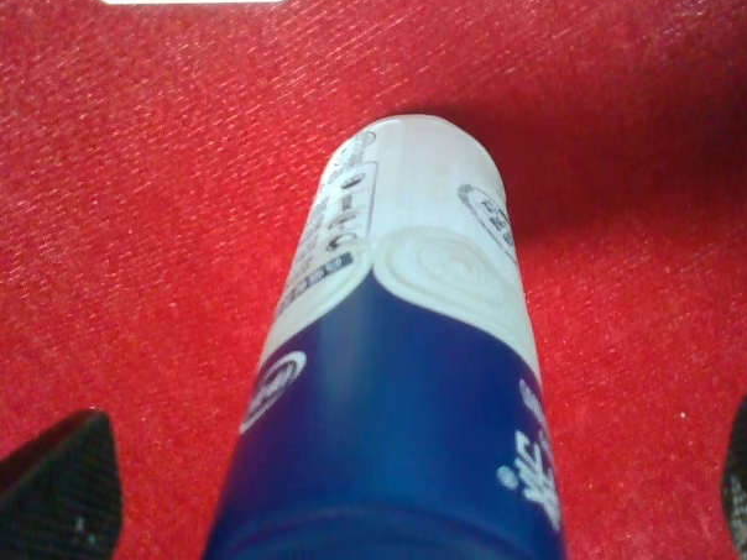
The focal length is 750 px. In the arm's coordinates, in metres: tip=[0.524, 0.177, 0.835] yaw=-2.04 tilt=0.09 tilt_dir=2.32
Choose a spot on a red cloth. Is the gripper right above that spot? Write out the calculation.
Red cloth: pixel (171, 132)
Where the gripper would land: (422, 203)
Error right in the image ≈ -0.070 m
Error up in the image ≈ 0.021 m
Image right, in the arm's axes = (cos(yaw), sin(yaw)) = (cos(-2.04), sin(-2.04)) = (-0.452, -0.892)
Image up, in the arm's axes = (-sin(yaw), cos(yaw)) = (0.892, -0.452)
Move = error right · image right + error up · image up = -0.070 · (-0.452, -0.892) + 0.021 · (0.892, -0.452) = (0.050, 0.053) m
New position = tip + move = (0.524, 0.177) + (0.050, 0.053) = (0.574, 0.230) m
Length of the move = √(0.050² + 0.053²) = 0.073 m
Lined up (within 0.02 m)? 0.073 ≥ 0.02, so no
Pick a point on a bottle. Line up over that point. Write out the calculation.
Bottle: pixel (393, 439)
Where the gripper would land: (422, 203)
Error right in the image ≈ -0.004 m
Error up in the image ≈ 0.025 m (measured parallel to the ground, though from here the point appears below the landing spot)
Image right, in the arm's axes = (cos(yaw), sin(yaw)) = (cos(-2.04), sin(-2.04)) = (-0.452, -0.892)
Image up, in the arm's axes = (-sin(yaw), cos(yaw)) = (0.892, -0.452)
Move = error right · image right + error up · image up = -0.004 · (-0.452, -0.892) + 0.025 · (0.892, -0.452) = (0.024, -0.008) m
New position = tip + move = (0.524, 0.177) + (0.024, -0.008) = (0.548, 0.169) m
Length of the move = √(0.024² + (-0.008)²) = 0.025 m
Lined up already (within 0.02 m)? 0.025 ≥ 0.02, so no
